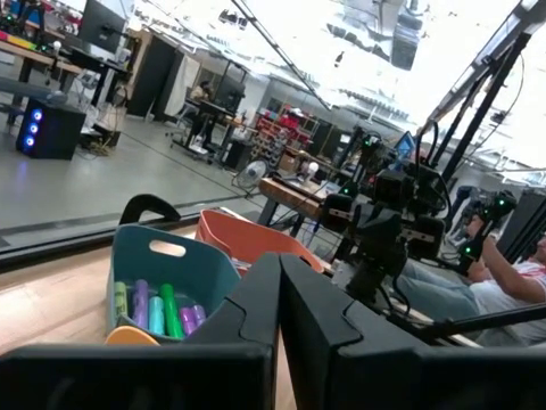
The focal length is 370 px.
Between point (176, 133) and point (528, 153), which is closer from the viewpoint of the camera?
point (528, 153)

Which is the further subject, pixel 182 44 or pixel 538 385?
pixel 182 44

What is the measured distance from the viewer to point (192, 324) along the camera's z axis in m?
0.41

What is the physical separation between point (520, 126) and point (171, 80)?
467.7cm

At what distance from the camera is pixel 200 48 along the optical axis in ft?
18.08

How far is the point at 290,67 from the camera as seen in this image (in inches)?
206.65

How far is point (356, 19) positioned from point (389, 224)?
16.972ft

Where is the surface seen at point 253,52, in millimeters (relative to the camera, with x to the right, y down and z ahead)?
(-305, -2245, 5451)

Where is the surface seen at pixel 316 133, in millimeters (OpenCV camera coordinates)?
(580, -960, 5050)

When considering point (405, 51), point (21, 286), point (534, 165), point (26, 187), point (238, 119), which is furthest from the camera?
point (238, 119)

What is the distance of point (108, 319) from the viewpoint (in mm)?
352

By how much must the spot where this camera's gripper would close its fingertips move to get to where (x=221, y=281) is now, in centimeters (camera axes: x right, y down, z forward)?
(-6.8, 7.6, 34.6)

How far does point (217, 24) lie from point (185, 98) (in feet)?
3.85

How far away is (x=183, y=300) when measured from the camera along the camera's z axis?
18.16 inches

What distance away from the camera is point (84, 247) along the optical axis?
0.48m

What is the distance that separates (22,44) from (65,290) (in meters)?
3.55

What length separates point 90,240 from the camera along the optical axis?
0.48 meters

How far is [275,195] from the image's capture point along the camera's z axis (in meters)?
1.99

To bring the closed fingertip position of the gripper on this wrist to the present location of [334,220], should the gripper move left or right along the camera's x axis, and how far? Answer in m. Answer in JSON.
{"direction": "right", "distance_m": 0.102}

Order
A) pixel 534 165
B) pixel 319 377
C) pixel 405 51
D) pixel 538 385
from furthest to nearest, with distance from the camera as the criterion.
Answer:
1. pixel 405 51
2. pixel 534 165
3. pixel 319 377
4. pixel 538 385

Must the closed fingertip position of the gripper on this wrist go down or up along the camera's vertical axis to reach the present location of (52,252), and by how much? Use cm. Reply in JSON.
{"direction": "down", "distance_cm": 3.7}

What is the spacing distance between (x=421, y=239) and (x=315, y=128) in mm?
4619

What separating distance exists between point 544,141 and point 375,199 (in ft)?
15.48

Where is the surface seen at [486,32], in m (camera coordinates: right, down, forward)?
(2.370, -1.923, 4.256)

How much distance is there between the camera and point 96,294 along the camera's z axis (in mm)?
405

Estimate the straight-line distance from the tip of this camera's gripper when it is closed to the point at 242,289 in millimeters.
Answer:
32

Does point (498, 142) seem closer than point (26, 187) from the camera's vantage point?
No
